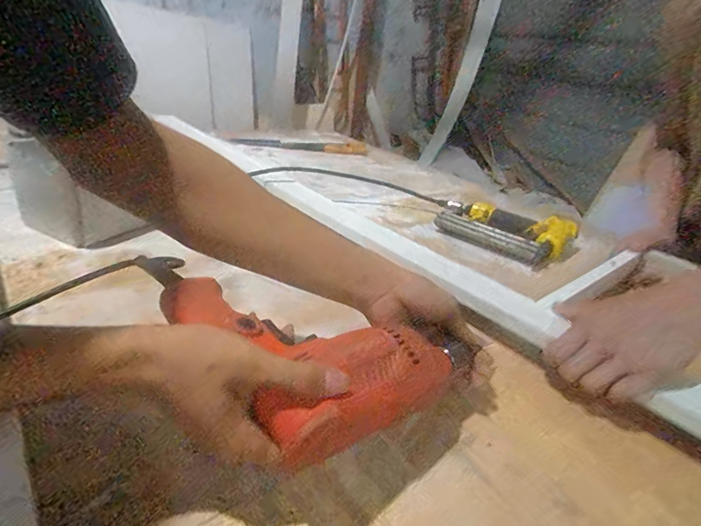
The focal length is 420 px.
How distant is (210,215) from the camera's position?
0.34 meters

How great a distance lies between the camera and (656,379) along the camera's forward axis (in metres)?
0.37

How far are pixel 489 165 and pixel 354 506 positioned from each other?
1.03 metres

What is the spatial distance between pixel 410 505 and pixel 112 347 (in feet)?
0.75

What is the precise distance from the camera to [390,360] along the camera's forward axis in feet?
0.97

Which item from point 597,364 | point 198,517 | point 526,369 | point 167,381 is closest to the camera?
point 167,381

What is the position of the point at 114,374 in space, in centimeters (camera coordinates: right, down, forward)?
(-12.8, 6.0, 22.5)

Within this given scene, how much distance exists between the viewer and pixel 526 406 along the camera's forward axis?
1.356ft

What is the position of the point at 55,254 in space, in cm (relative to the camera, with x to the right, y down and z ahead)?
(-39.9, -1.2, 56.2)

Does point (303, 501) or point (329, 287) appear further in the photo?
point (329, 287)

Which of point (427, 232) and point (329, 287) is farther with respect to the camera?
point (427, 232)

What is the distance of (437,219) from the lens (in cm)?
85.4

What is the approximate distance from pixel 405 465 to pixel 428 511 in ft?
0.12

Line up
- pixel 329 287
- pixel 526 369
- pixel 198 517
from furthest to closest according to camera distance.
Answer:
pixel 526 369, pixel 329 287, pixel 198 517

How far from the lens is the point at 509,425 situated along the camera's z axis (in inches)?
15.17

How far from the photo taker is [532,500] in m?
0.32

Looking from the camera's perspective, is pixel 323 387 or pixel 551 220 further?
pixel 551 220

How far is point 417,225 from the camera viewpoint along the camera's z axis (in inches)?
33.79

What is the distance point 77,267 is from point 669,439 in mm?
686

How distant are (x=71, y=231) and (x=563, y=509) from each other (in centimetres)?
64.7

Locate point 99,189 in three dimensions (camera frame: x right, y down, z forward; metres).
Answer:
(-0.193, -0.056, 0.320)

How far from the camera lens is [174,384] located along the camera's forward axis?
0.756 feet

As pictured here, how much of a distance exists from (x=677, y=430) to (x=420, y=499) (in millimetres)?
249
